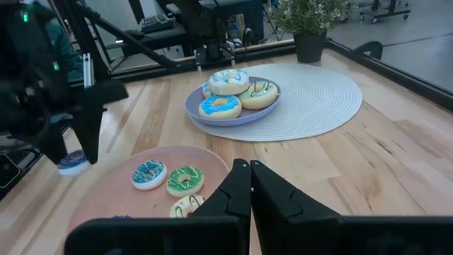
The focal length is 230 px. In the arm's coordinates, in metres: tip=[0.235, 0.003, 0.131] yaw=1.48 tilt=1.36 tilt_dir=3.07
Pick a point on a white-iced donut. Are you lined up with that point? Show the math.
White-iced donut: at (228, 81)
Going straight down, the gripper lands: below the image
Offset right in the image ≈ -0.014 m
Offset up in the image ≈ 0.334 m
Image right, in the arm's axes = (cos(yaw), sin(yaw)) = (cos(1.48), sin(1.48)) = (0.091, 0.996)
Image up, in the arm's axes = (-sin(yaw), cos(yaw)) = (-0.996, 0.091)
Move = offset right × image right + offset up × image up = -0.014 × (0.091, 0.996) + 0.334 × (-0.996, 0.091) = (-0.334, 0.016) m
Target = tip + move = (0.235, 0.003) + (-0.334, 0.016) = (-0.099, 0.019) m
Length of the move = √((-0.334)² + 0.016²) = 0.334 m
Lined up (within 0.02 m)? 0.334 ≥ 0.02, so no
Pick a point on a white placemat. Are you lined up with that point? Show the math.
White placemat: at (320, 103)
Going straight down, the gripper lands: below the image
Offset right in the image ≈ 0.158 m
Offset up in the image ≈ 0.322 m
Image right, in the arm's axes = (cos(yaw), sin(yaw)) = (cos(1.48), sin(1.48)) = (0.091, 0.996)
Image up, in the arm's axes = (-sin(yaw), cos(yaw)) = (-0.996, 0.091)
Move = offset right × image right + offset up × image up = 0.158 × (0.091, 0.996) + 0.322 × (-0.996, 0.091) = (-0.306, 0.187) m
Target = tip + move = (0.235, 0.003) + (-0.306, 0.187) = (-0.071, 0.190) m
Length of the move = √((-0.306)² + 0.187²) = 0.359 m
Lined up (within 0.02 m)? 0.359 ≥ 0.02, so no
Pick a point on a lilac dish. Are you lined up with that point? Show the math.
Lilac dish: at (250, 115)
Going straight down, the gripper lands: below the image
Offset right in the image ≈ 0.019 m
Offset up in the image ≈ 0.270 m
Image right, in the arm's axes = (cos(yaw), sin(yaw)) = (cos(1.48), sin(1.48)) = (0.091, 0.996)
Image up, in the arm's axes = (-sin(yaw), cos(yaw)) = (-0.996, 0.091)
Move = offset right × image right + offset up × image up = 0.019 × (0.091, 0.996) + 0.270 × (-0.996, 0.091) = (-0.267, 0.043) m
Target = tip + move = (0.235, 0.003) + (-0.267, 0.043) = (-0.032, 0.046) m
Length of the move = √((-0.267)² + 0.043²) = 0.270 m
Lined up (within 0.02 m)? 0.270 ≥ 0.02, so no
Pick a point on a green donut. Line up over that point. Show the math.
Green donut: at (186, 178)
Going straight down, the gripper lands: below the image
Offset right in the image ≈ -0.077 m
Offset up in the image ≈ 0.137 m
Image right, in the arm's axes = (cos(yaw), sin(yaw)) = (cos(1.48), sin(1.48)) = (0.091, 0.996)
Image up, in the arm's axes = (-sin(yaw), cos(yaw)) = (-0.996, 0.091)
Move = offset right × image right + offset up × image up = -0.077 × (0.091, 0.996) + 0.137 × (-0.996, 0.091) = (-0.143, -0.064) m
Target = tip + move = (0.235, 0.003) + (-0.143, -0.064) = (0.092, -0.061) m
Length of the move = √((-0.143)² + (-0.064)²) = 0.157 m
Already lined up (within 0.02 m)? 0.157 ≥ 0.02, so no
